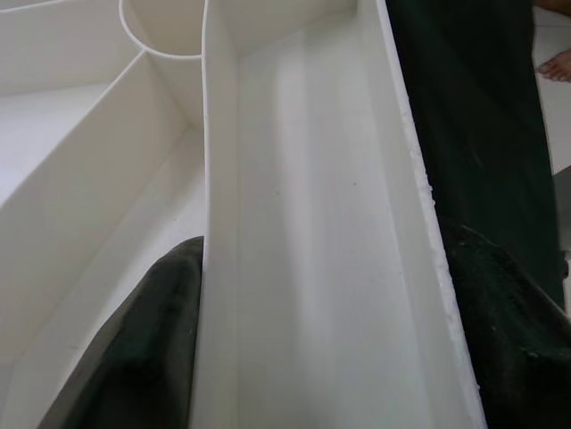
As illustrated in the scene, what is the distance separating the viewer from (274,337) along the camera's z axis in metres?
0.10

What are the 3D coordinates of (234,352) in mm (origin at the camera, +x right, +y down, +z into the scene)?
(-15, 37, 95)

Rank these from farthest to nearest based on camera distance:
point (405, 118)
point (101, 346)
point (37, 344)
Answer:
point (37, 344), point (405, 118), point (101, 346)

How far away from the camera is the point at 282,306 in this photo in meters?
0.10

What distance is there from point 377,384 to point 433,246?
0.131 feet

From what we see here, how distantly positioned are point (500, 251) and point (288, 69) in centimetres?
11.1

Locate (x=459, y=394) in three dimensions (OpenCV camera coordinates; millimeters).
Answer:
(31, 33, 65)

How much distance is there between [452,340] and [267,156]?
8.7 cm

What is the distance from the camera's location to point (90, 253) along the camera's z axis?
0.13 metres

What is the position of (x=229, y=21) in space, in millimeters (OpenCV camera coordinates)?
(-24, -77, 144)

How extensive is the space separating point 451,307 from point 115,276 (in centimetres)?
10.8

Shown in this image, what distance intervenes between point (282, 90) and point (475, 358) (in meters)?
0.12

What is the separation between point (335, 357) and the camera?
9.3 centimetres

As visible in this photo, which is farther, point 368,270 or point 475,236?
point 368,270

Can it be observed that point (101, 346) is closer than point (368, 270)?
Yes

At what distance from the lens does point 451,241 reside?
0.07 meters

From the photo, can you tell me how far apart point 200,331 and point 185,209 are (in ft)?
0.22

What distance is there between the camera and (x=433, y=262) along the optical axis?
0.234 feet

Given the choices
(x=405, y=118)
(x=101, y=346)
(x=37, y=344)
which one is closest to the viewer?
(x=101, y=346)

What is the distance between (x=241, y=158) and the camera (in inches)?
5.17

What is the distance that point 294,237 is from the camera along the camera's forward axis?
11.3cm

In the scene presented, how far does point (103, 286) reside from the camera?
12.4 centimetres
